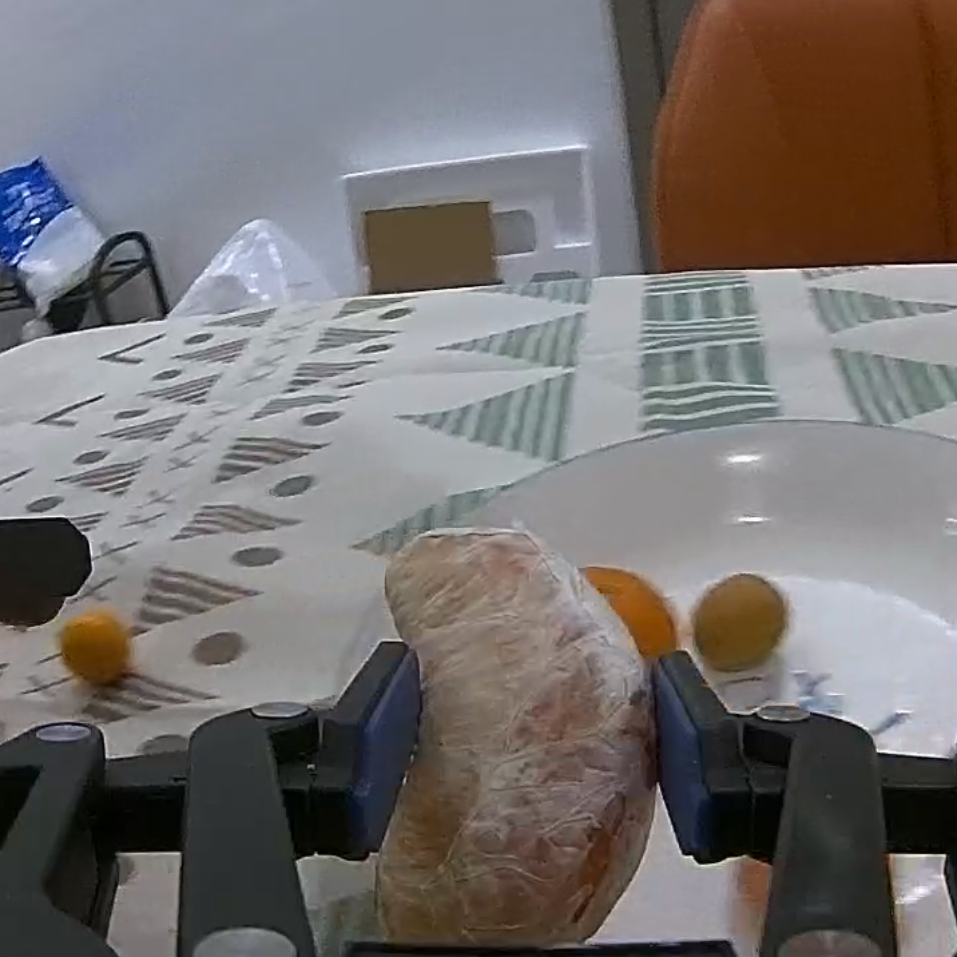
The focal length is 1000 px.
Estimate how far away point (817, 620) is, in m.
0.272
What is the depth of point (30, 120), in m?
1.853
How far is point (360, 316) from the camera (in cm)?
55.9
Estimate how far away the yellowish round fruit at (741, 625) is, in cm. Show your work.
Physical size ≈ 2.4 cm
Endpoints: (707, 591), (771, 654)
Apparent size = √((771 - 707)² + (654 - 591)²) = 90 px
Depth = focal length · physical size / apparent size = 1000 · 2.4 / 90 = 26.7 cm
